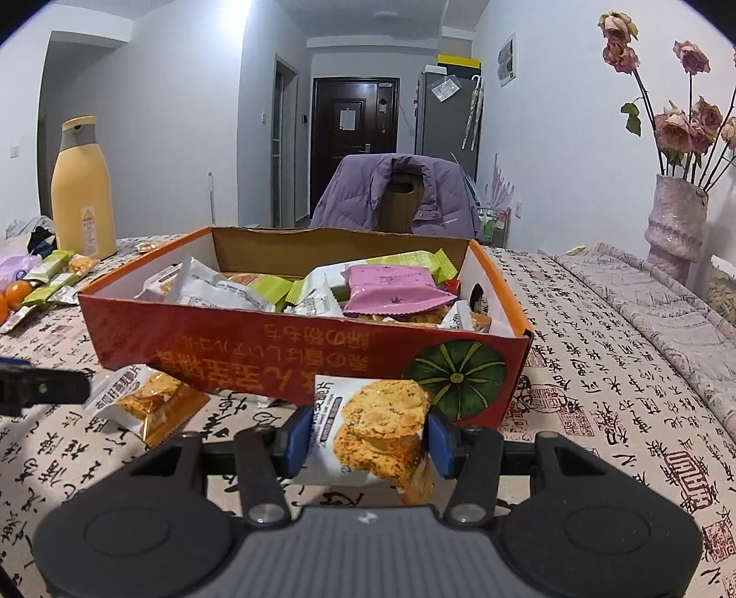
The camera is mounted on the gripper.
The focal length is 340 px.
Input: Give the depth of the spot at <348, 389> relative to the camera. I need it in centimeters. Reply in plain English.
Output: In camera coordinates, the spot at <348, 389> has a depth of 14.4 cm.
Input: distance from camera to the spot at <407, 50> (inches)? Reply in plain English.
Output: Seen from the camera, the spot at <407, 50> lies at a depth of 131.7 in.
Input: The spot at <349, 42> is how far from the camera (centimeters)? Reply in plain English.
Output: Looking through the camera, the spot at <349, 42> is about 326.1 cm away.
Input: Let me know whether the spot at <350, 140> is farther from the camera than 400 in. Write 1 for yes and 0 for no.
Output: 0
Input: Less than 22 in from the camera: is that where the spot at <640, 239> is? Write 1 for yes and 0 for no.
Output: 0
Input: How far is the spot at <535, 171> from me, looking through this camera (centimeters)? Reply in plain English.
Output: Seen from the camera, the spot at <535, 171> lies at a depth of 143.7 cm.
